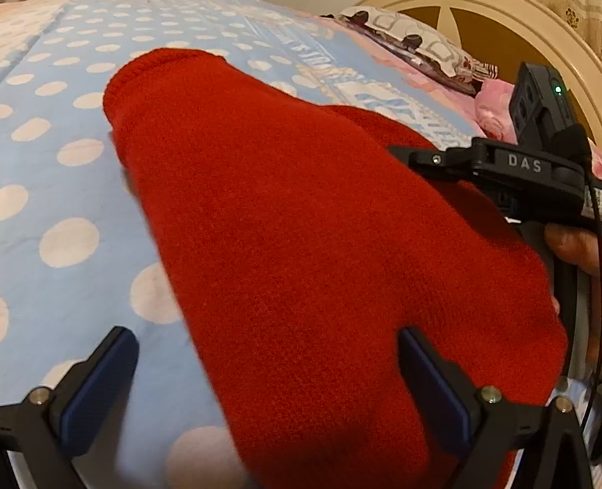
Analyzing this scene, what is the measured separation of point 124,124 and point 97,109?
0.09m

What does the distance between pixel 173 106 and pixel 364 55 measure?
0.65 m

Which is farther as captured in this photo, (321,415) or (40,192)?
(40,192)

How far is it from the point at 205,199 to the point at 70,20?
0.53 metres

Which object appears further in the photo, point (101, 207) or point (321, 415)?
point (101, 207)

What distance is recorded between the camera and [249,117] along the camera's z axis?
13.0 cm

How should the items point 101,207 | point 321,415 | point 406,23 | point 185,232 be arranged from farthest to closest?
point 406,23, point 101,207, point 185,232, point 321,415

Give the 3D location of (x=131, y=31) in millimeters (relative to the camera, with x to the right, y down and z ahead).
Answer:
(-228, -305, 306)

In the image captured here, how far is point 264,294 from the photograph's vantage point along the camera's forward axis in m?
0.10

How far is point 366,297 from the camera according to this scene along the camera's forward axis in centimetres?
10.6

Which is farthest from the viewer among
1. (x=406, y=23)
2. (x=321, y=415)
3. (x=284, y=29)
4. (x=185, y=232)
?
(x=406, y=23)

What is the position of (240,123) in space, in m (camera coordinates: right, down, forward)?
(-0.026, -0.054, 0.127)

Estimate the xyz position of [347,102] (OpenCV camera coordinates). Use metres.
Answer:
(0.059, -0.167, 0.333)

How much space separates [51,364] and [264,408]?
0.274 ft

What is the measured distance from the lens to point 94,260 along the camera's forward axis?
4.55 inches

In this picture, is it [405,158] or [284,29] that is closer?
[405,158]

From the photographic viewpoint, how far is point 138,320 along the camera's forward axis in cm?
10.9

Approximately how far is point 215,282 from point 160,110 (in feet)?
0.31

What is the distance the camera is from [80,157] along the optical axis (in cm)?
14.7

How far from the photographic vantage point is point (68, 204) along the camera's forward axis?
126 millimetres

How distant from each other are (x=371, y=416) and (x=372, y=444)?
1.1 centimetres

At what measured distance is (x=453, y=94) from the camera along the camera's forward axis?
2.454 feet

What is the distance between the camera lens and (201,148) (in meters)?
0.12
